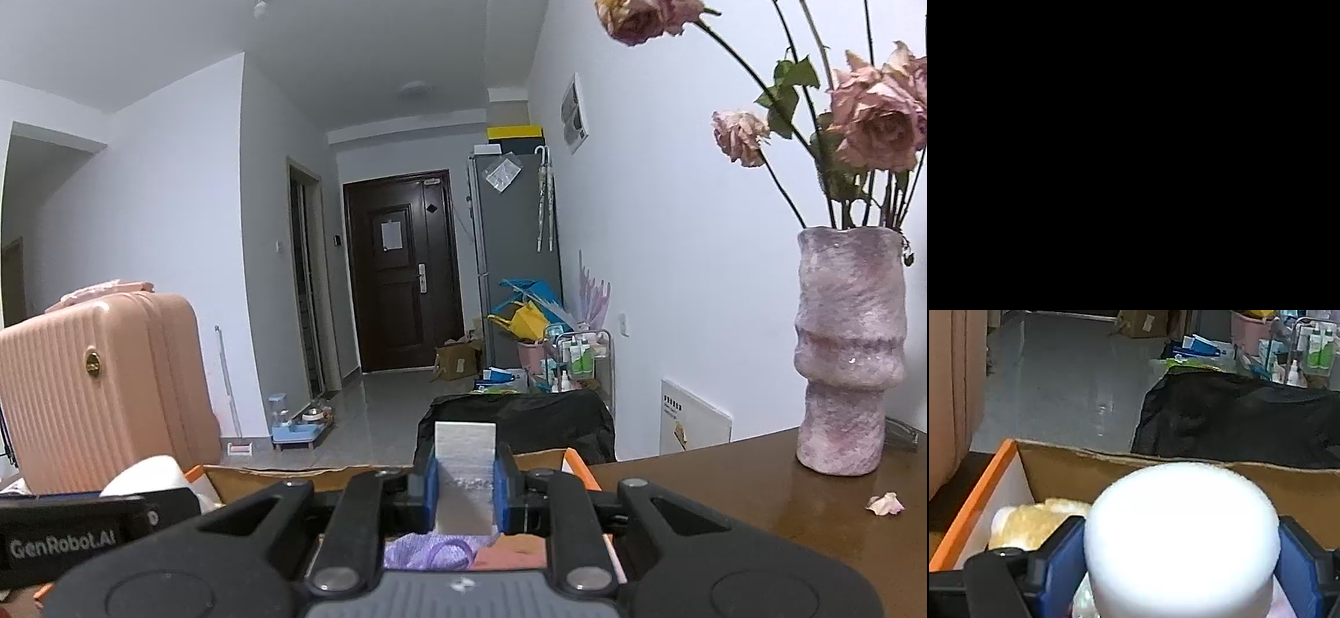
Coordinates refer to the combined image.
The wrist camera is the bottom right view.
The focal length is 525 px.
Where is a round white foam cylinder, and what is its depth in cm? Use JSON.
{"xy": [1182, 547], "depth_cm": 12.7}
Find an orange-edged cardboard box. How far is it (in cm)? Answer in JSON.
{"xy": [976, 497], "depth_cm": 25.1}
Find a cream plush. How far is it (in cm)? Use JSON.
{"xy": [1035, 518], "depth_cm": 22.7}
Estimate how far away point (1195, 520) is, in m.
0.133
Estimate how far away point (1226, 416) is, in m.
1.122
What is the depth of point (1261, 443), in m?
1.108
